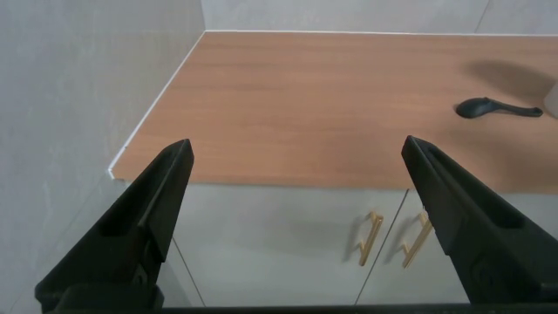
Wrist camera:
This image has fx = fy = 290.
**Question:** Camera-to-brass handles at (373, 237) range? Reply in plain English.
**Answer:** Estimated at 0.479 m.

**Question:** Estimate the distance that separates the spot at pixel (206, 261) and the brass handles at (373, 237). Reply in plain English.
**Answer:** It's about 0.340 m.

**Question:** Who is nearer to the camera, the spot at pixel (25, 131) or the spot at pixel (292, 219)? Reply in plain English.
**Answer:** Going with the spot at pixel (25, 131).

**Question:** How do the spot at pixel (350, 164) and the spot at pixel (304, 242) compare, which is closer to the camera? Reply in plain English.
**Answer:** The spot at pixel (350, 164) is closer to the camera.

**Question:** whether the spot at pixel (206, 261) is farther from the viewer than the spot at pixel (65, 134)
**Answer:** yes

**Question:** What depth would a depth sensor at the camera report for the spot at pixel (153, 64)? Reply in plain English.
**Answer:** 0.514 m, roughly.

